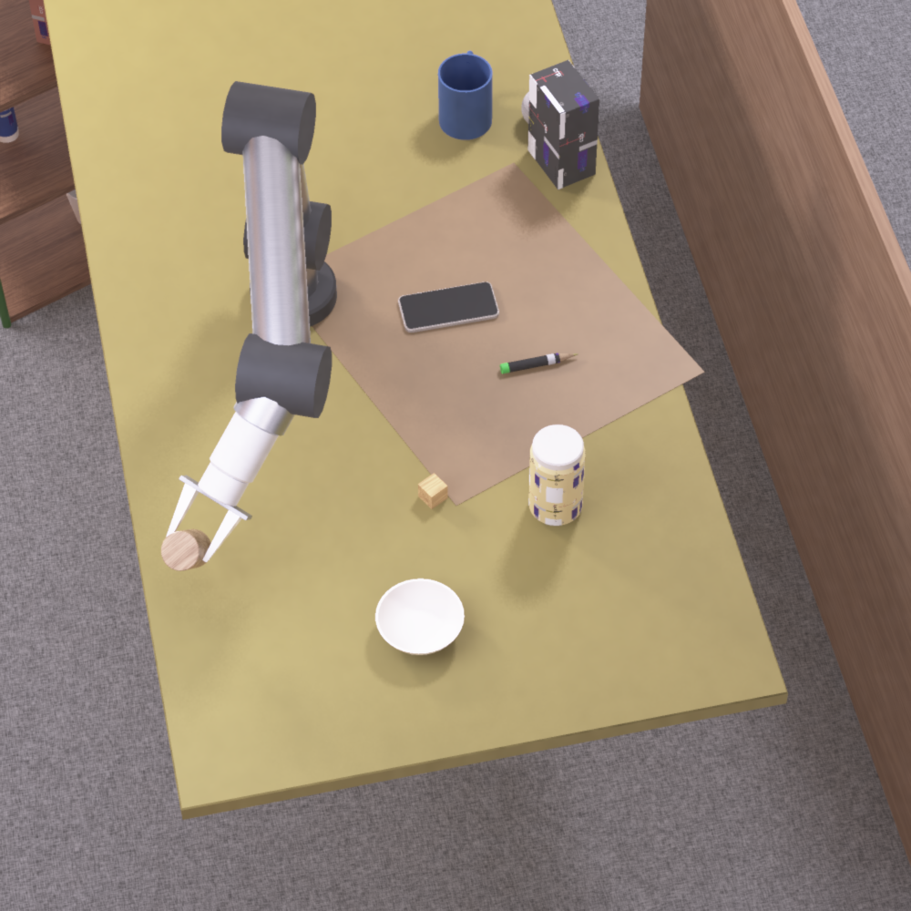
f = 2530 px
Query: Taking depth into account, what's the distance between the phone seen at (448, 307) and the cylinder seen at (185, 549)? In meters, please. Format: JSON
Result: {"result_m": 0.64}
Query: Taking depth into account, what's the distance between the block seen at (433, 491) and the marker seen at (535, 362)? In meters, please. Format: JSON
Result: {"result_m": 0.28}
Query: Taking depth into account, what's the distance between pixel (393, 598) and pixel (415, 632)? In meters, please. Format: JSON
Result: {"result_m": 0.06}
